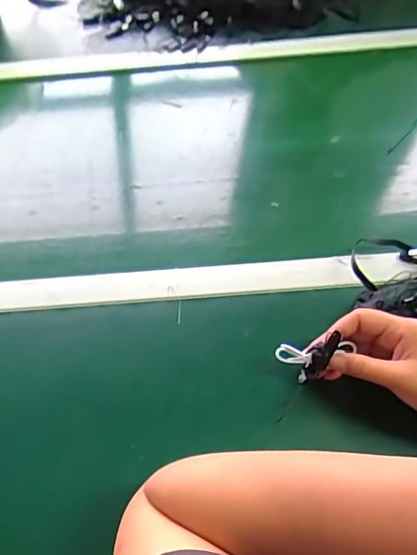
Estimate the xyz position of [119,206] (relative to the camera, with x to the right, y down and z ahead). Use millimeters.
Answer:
(-119, -75, 583)

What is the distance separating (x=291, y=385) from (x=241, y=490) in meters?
0.206

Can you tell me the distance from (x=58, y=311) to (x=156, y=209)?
0.186 metres

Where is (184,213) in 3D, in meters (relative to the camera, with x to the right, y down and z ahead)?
(-0.038, -0.063, 0.582)

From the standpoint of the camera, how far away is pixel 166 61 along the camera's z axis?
79.3 centimetres

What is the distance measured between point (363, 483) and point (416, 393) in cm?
20.5

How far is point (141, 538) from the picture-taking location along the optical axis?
0.237 metres

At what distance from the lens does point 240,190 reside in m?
0.612

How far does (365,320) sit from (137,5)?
2.301 ft

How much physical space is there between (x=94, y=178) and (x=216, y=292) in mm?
233

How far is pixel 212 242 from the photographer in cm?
55.6

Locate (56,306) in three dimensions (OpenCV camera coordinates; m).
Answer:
(-0.168, 0.039, 0.468)

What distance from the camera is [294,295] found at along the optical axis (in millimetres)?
513

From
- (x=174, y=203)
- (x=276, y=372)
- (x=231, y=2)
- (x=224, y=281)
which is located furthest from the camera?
(x=231, y=2)

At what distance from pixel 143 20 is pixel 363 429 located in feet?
2.475

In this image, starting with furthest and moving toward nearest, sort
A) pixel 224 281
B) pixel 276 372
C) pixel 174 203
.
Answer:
pixel 174 203 > pixel 224 281 > pixel 276 372

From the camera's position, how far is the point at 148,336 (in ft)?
1.500

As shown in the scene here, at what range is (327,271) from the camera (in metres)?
0.530

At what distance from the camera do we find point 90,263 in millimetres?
524

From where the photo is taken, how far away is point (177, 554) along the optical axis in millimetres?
208

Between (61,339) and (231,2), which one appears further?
(231,2)

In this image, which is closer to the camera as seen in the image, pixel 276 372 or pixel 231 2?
pixel 276 372
